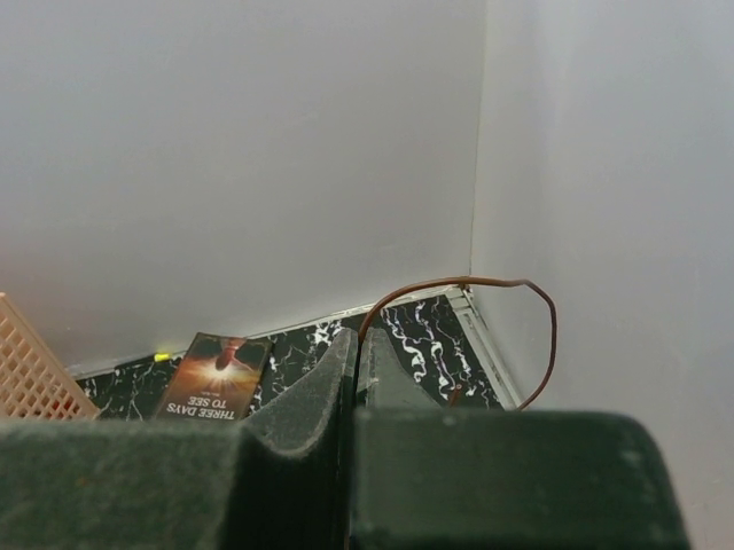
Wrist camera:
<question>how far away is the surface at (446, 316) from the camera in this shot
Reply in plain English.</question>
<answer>The distance between the lens and the surface at (446, 316) is 36.3 inches.</answer>
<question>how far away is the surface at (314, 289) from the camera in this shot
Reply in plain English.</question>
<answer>The distance between the lens and the surface at (314, 289) is 36.4 inches.</answer>
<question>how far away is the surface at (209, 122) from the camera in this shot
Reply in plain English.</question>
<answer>The distance between the lens and the surface at (209, 122) is 27.3 inches.</answer>
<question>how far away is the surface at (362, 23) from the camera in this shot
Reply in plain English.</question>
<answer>The distance between the lens and the surface at (362, 23) is 25.6 inches.</answer>
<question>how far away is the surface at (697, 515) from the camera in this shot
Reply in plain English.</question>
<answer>The distance between the lens and the surface at (697, 515) is 16.9 inches.</answer>
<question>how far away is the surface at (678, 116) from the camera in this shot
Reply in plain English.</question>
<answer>The distance between the lens and the surface at (678, 116) is 13.9 inches.</answer>
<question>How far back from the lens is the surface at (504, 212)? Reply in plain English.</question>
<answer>The camera is separated from the surface at (504, 212) by 28.9 inches.</answer>
